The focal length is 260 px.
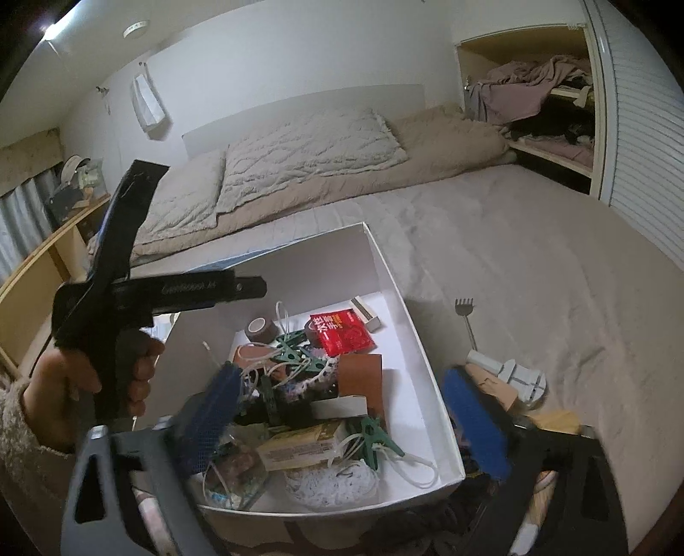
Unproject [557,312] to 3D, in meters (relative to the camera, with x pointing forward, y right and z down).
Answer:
(0.307, 0.324, 0.027)

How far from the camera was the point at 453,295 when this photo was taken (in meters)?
0.392

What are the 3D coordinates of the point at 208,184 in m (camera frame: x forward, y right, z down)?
(0.828, -0.505, -0.410)

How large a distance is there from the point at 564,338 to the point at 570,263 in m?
0.206

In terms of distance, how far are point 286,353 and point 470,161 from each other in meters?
0.920

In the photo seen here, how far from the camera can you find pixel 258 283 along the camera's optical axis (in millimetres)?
214

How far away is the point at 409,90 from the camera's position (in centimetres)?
93.6

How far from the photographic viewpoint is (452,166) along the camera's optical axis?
2.640 ft

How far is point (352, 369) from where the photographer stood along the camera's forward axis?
0.863 ft

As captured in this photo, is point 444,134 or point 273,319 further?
point 444,134

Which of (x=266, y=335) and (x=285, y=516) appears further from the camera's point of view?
(x=266, y=335)

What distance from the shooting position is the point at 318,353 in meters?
0.321

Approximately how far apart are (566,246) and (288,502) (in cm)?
64.8

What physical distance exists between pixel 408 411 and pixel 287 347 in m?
0.165

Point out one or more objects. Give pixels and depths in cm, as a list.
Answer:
- red packet (342, 332): 31.5 cm
- metal back scratcher (467, 319): 35.0 cm

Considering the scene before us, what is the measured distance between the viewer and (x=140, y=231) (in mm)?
784

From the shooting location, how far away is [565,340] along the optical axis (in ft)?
0.879

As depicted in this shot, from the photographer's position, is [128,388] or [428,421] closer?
[128,388]
